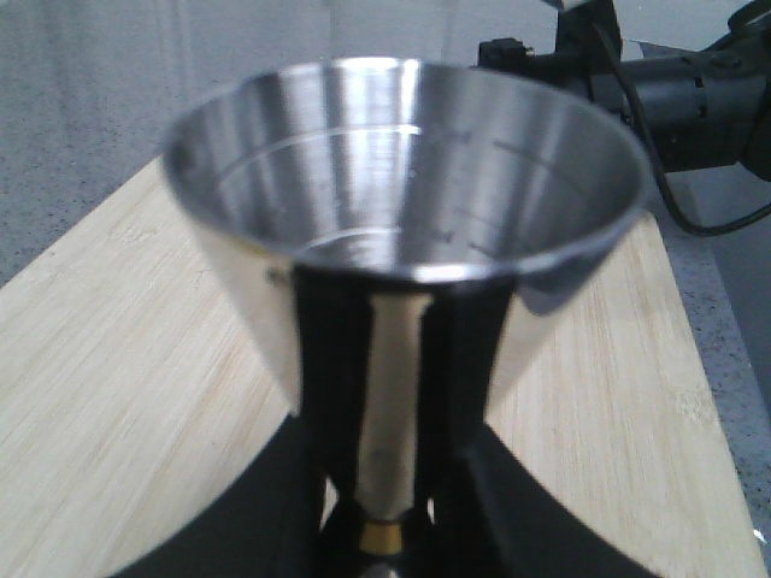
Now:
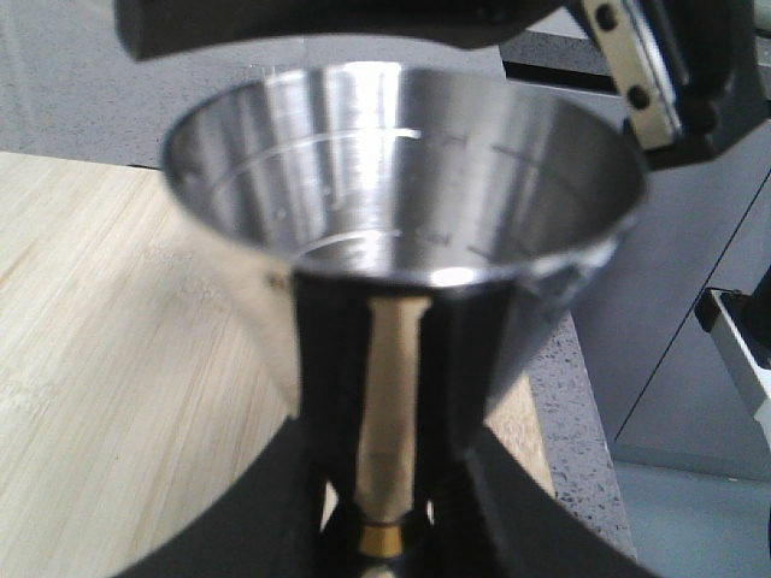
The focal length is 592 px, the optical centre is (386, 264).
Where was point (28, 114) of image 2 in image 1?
hidden
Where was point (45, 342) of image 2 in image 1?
hidden
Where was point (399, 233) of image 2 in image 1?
moved
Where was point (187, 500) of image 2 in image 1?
hidden
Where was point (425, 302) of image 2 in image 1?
moved
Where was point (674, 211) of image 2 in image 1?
out of view
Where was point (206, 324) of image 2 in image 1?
hidden
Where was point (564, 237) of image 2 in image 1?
moved
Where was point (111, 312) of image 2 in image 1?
hidden
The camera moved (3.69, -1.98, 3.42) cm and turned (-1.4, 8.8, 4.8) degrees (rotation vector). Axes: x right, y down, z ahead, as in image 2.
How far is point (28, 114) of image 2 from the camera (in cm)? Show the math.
Same point in image 1: hidden, so can't triangulate
Depth by eye ≈ 38.1 cm
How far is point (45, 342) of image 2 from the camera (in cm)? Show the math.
Same point in image 1: hidden, so can't triangulate
Depth by eye ≈ 21.1 cm
